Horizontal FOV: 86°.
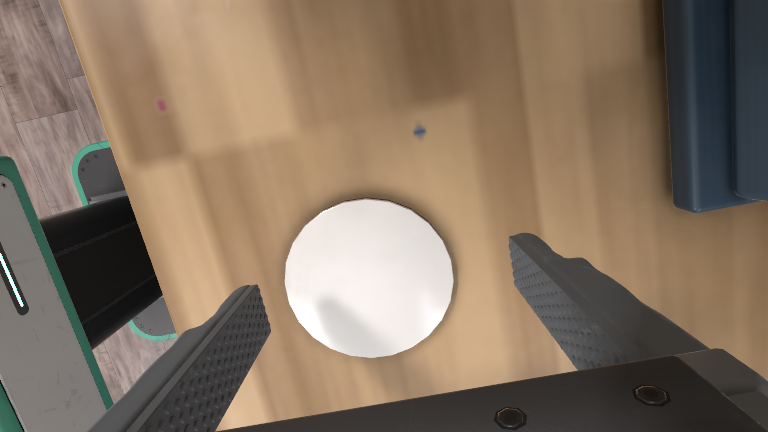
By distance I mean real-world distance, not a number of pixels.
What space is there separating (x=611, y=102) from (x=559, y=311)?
13.6cm

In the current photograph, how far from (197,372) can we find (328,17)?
0.17 metres

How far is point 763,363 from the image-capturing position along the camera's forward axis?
0.798ft

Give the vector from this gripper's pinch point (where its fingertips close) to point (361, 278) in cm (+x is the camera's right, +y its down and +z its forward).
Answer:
(-1.3, 0.4, 4.5)

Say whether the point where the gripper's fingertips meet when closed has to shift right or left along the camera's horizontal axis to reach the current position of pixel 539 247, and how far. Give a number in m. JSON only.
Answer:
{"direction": "right", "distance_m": 0.058}

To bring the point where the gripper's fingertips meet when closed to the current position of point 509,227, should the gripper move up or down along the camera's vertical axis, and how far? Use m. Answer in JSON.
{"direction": "up", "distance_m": 0.024}

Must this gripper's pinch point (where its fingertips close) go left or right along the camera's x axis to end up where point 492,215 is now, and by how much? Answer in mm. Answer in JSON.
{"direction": "right", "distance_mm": 58}

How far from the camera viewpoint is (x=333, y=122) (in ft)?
0.70

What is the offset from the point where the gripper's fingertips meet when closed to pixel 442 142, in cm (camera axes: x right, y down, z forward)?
(3.0, -6.9, 3.3)

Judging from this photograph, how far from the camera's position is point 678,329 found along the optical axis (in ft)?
0.30

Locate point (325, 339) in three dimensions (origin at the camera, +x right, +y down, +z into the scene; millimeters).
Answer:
(-33, 71, 237)

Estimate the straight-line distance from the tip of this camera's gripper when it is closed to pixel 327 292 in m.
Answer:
0.06

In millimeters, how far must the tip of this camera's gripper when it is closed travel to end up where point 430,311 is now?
59

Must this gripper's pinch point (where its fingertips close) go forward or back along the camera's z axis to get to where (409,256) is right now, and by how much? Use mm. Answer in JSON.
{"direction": "forward", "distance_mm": 42}

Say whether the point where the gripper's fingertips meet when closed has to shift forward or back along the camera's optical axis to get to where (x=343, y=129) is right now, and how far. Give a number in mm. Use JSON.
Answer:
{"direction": "forward", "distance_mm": 32}

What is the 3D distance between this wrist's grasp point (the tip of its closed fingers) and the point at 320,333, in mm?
74

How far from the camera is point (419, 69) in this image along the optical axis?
20.8 cm

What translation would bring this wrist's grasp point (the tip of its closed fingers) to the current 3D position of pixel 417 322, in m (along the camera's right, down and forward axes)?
(0.018, 0.030, 0.050)

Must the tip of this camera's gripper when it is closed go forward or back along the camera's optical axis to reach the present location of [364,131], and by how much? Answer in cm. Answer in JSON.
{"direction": "forward", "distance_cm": 3.2}

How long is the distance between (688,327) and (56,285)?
0.41m
